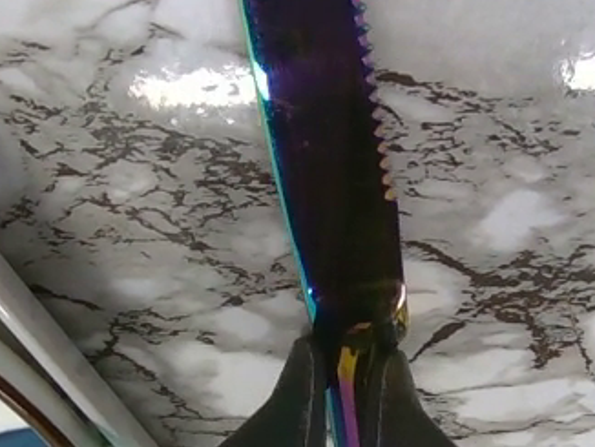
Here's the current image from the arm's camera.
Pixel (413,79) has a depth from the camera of 11 centimetres.
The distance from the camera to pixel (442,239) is 13 centimetres.
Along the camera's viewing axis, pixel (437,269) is 13 centimetres out.
